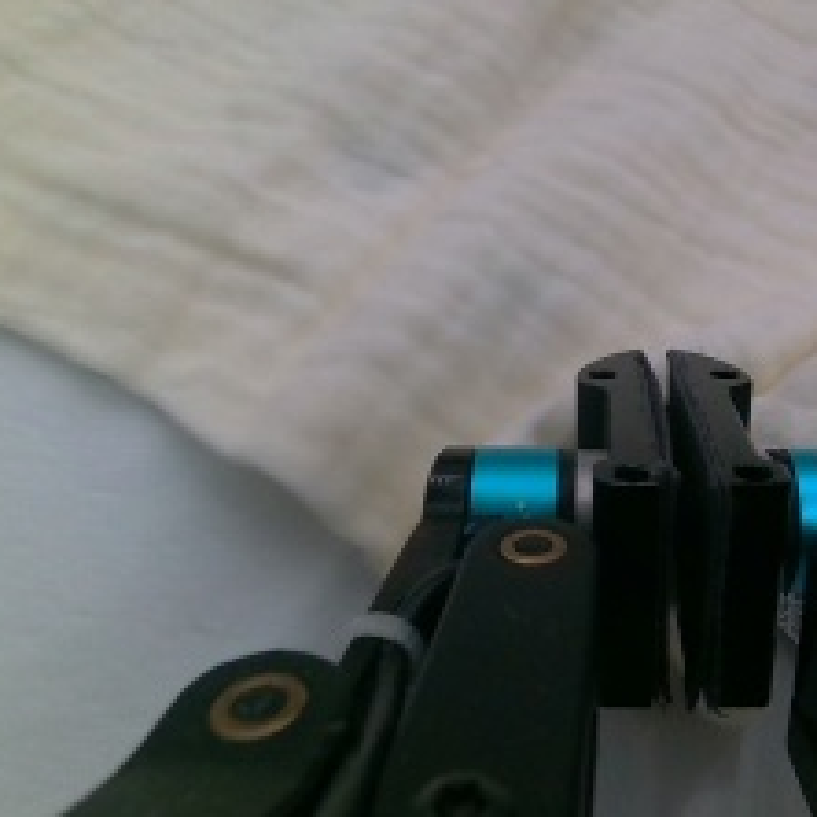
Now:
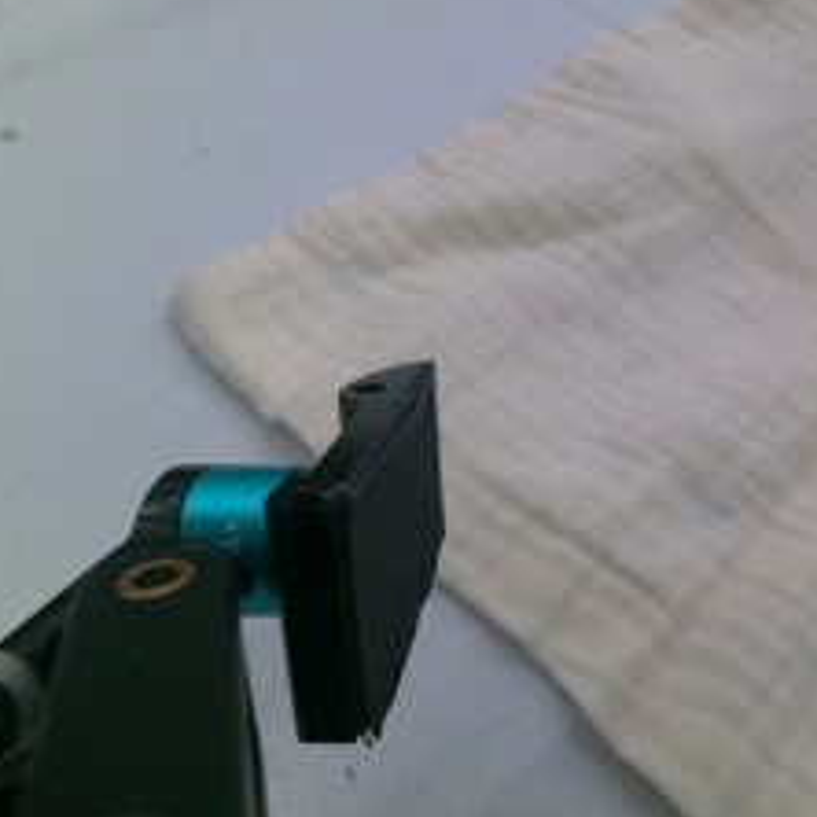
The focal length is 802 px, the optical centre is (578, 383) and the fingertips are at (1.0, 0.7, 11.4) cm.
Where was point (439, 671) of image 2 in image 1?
[12, 441]
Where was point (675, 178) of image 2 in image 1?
out of view
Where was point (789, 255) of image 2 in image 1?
out of view
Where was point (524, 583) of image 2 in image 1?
[110, 300]
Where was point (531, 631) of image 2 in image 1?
[125, 357]
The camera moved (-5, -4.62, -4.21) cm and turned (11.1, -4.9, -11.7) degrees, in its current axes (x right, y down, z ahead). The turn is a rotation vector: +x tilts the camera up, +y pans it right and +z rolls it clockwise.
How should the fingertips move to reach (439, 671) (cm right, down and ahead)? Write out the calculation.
Same point in image 1: (12, 441)
Lens distortion: small
Corrected for the turn = (12, 441) rotated by (-11.1, 4.9, 11.7) degrees = (84, 486)
Disparity in x = 84 - 439 = -355 px
Pixels from centre = 84 - 578 = -494 px
Depth = (focal length · move right - pixels from centre · move ahead) / disparity = (802 · (-5) - (-494) · (-4.21)) / (-355) = (-4010 - 2079.74) / (-355) = -6089.74 / (-355) = 17.2 cm
Right of the camera = (x - centre x) · depth / focal length = (439 - 578) · 17.2 / 802 = -3.0 cm
Down from the camera = (y - centre y) · depth / focal length = (671 - 383) · 17.2 / 802 = 6.2 cm
From the fingertips = (right, down, depth) - fingertips = (-3.0, 6.2, 17.2) - (1.0, 0.7, 11.4) = (-4.0, 5.5, 5.8) cm
Between the fingers? no
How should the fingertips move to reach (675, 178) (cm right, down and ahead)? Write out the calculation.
Same point in image 1: out of view, so can't triangulate
Depth ≈ 26.1 cm
Right of the camera = (x - centre x) · depth / focal length = (675 - 578) · 26.1 / 802 = 3.2 cm
Down from the camera = (y - centre y) · depth / focal length = (178 - 383) · 26.1 / 802 = -6.7 cm
From the fingertips = (right, down, depth) - fingertips = (3.2, -6.7, 26.1) - (1.0, 0.7, 11.4) = (2.2, -7.4, 14.7) cm
Between the fingers? no
